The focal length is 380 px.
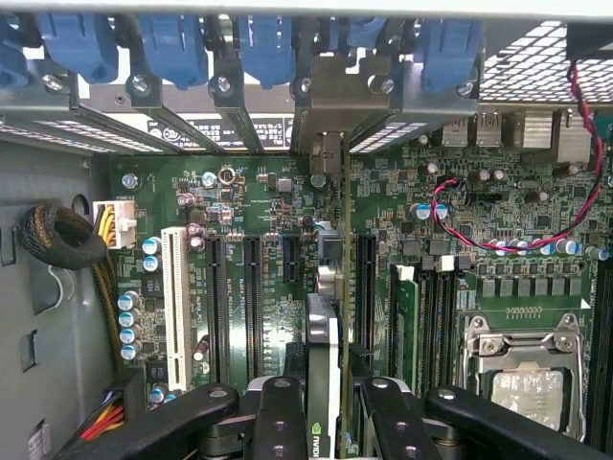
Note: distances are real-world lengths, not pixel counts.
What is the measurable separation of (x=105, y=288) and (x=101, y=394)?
0.06 meters

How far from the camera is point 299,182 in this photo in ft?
0.67

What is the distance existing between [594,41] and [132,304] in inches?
8.21

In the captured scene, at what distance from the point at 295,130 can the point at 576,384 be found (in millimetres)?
224

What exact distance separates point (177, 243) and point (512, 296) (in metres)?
0.19

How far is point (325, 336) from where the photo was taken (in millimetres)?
135

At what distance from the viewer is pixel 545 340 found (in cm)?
21.6

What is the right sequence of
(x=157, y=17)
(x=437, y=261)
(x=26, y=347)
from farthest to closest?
(x=437, y=261) > (x=26, y=347) > (x=157, y=17)

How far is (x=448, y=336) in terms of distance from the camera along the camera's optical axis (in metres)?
0.21

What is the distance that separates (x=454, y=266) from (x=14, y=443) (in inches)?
8.02

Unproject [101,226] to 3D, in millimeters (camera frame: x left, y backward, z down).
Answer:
(93, -171, -4)

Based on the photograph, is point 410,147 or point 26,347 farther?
point 410,147

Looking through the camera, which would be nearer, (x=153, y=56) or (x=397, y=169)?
(x=153, y=56)

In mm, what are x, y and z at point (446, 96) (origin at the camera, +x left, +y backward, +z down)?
(-36, -96, -35)

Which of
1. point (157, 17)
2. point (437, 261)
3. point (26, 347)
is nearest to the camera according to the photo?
point (157, 17)

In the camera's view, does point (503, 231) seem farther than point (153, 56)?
Yes

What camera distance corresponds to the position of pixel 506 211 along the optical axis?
0.694ft

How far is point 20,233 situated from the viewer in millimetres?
138

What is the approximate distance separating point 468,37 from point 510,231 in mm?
160

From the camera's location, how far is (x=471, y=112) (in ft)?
0.32

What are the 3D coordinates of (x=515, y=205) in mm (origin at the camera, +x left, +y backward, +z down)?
(-119, -211, -16)

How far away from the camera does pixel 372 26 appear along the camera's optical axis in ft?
0.28

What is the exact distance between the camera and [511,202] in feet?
0.69
